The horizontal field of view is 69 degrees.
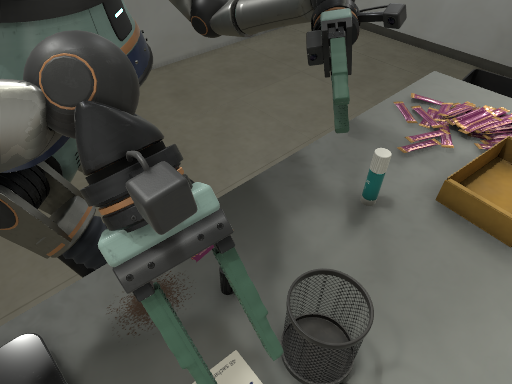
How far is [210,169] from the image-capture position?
1.836m

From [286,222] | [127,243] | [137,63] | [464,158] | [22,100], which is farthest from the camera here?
[464,158]

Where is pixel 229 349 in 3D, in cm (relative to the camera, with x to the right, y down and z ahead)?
(-3.0, 17.6, 41.9)

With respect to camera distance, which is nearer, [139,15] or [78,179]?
[78,179]

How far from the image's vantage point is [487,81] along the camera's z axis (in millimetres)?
1870

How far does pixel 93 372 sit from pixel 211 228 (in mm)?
260

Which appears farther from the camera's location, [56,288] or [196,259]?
[56,288]

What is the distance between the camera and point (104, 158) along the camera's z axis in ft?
0.727

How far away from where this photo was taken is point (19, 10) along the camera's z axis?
489 millimetres

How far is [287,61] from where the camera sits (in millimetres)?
2795

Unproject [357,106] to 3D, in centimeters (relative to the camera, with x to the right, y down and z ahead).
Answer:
(63.1, -53.1, 232.6)

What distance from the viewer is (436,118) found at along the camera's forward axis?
2.576ft

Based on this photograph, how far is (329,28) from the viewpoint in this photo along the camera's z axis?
484 mm

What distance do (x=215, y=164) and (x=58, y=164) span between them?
112.4 centimetres

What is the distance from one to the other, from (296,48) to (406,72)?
86.1cm

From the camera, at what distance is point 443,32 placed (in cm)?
287.3

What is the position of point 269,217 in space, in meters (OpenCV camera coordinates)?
(0.021, 0.039, 0.571)

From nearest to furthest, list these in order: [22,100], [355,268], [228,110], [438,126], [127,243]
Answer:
1. [22,100]
2. [127,243]
3. [355,268]
4. [438,126]
5. [228,110]

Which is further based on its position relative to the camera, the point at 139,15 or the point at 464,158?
the point at 139,15

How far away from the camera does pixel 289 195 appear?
23.97 inches

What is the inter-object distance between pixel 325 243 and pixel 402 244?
111 millimetres

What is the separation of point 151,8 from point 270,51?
3.097 feet

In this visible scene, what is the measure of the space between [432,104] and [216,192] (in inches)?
41.94
